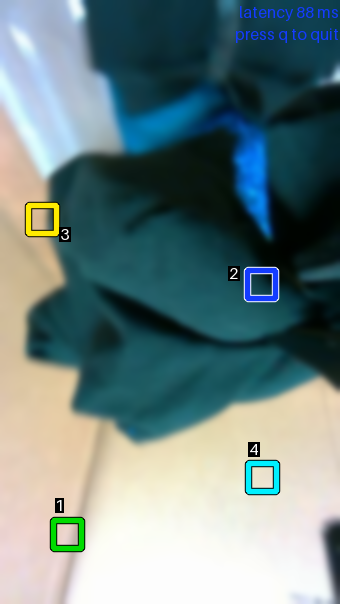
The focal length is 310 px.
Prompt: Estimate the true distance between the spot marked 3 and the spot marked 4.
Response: 82.2 centimeters

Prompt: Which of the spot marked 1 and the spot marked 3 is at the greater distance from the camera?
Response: the spot marked 1

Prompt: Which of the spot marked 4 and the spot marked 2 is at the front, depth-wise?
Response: the spot marked 2

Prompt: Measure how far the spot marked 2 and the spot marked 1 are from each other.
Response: 92.0 centimeters

